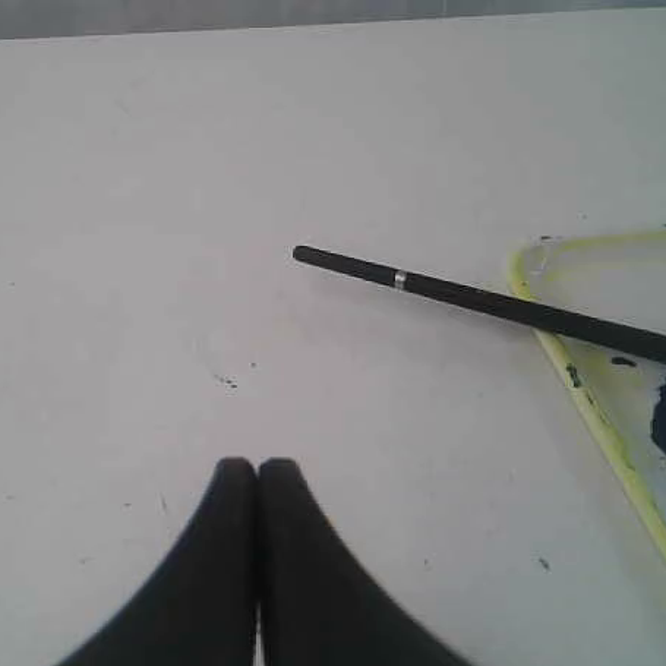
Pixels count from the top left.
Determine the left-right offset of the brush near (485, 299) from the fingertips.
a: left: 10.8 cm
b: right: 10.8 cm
b: right: 10.8 cm
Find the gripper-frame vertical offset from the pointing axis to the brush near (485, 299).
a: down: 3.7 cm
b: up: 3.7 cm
a: down: 3.7 cm
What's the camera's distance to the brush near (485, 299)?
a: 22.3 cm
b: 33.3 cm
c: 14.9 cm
b: 33.3 cm
